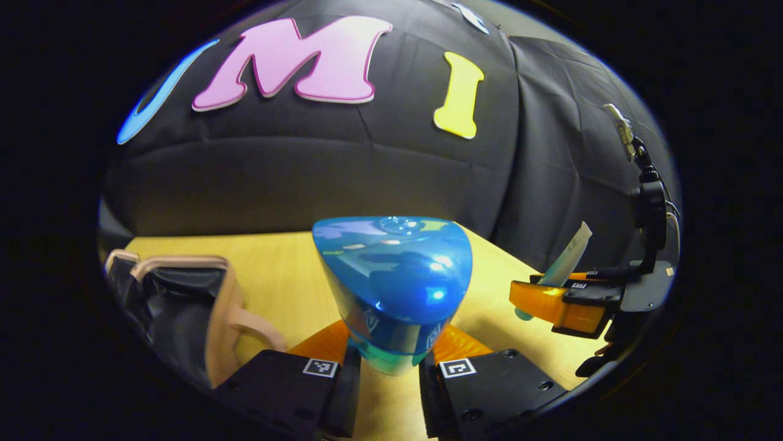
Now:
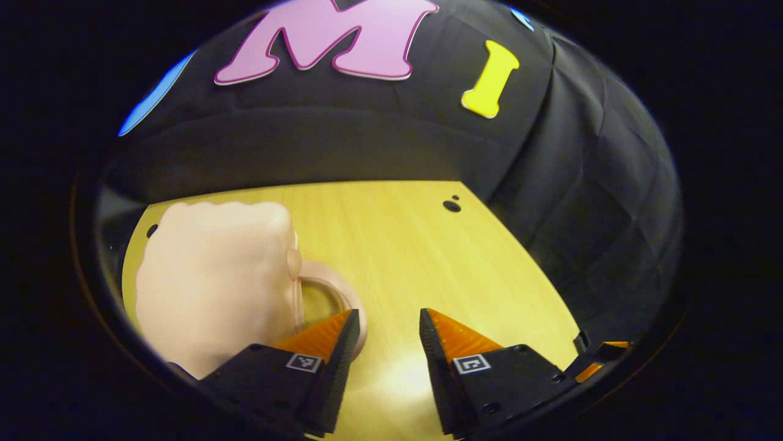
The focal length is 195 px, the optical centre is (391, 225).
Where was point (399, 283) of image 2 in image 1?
hidden
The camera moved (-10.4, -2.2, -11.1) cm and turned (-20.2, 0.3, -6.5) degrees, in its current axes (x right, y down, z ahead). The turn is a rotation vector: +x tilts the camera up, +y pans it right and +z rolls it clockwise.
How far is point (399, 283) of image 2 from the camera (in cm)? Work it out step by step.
In image 1: hidden, so can't triangulate
Estimated depth: about 32.7 cm
